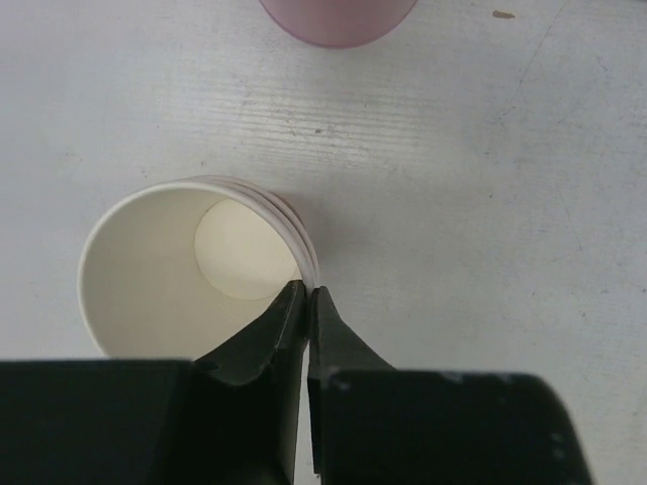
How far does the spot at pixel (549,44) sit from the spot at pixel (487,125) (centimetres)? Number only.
5.5
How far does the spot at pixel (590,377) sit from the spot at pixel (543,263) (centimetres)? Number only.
9.0
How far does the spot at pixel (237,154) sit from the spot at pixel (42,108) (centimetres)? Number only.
12.3
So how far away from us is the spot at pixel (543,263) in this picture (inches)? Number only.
9.9
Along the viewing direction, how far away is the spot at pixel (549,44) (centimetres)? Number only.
22.6
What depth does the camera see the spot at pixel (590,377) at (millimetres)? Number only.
267
